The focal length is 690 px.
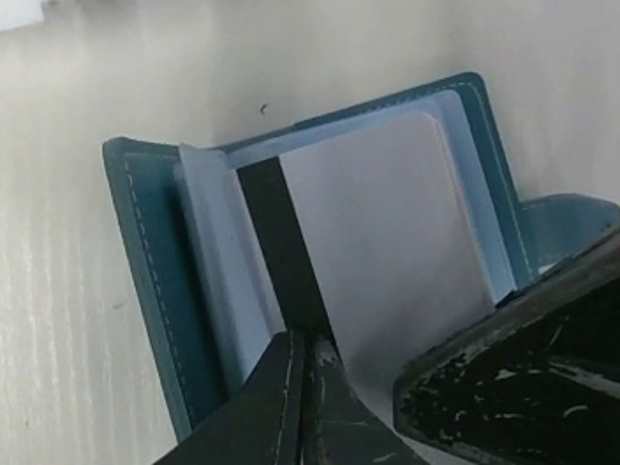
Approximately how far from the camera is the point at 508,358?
11.6 cm

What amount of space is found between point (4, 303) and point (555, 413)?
0.15m

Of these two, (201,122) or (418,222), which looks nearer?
(418,222)

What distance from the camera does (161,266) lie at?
0.414ft

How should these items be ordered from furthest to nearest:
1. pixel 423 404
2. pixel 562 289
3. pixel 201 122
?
pixel 201 122
pixel 423 404
pixel 562 289

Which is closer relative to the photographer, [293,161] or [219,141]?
[293,161]

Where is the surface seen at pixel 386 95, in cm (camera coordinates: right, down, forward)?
(2.2, -4.0, 20.3)

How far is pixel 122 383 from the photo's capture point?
194 millimetres

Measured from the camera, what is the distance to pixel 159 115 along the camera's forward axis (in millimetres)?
195

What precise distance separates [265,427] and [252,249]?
0.05 meters

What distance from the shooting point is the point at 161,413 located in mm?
195

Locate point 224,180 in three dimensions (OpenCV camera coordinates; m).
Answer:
(-0.017, -0.010, 0.137)

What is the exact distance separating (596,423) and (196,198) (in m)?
0.08

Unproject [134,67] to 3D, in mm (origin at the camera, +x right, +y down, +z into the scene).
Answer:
(-49, -46, 194)

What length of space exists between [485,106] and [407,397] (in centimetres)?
10.6

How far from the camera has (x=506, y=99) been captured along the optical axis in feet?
0.69

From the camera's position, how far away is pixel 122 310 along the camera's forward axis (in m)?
0.19

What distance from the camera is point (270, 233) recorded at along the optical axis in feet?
0.46

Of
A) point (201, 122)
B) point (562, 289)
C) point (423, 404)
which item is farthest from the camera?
point (201, 122)

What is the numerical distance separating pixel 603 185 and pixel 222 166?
0.442ft

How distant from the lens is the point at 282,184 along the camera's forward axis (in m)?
0.14

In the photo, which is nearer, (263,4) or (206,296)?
(206,296)

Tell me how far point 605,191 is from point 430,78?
0.07m
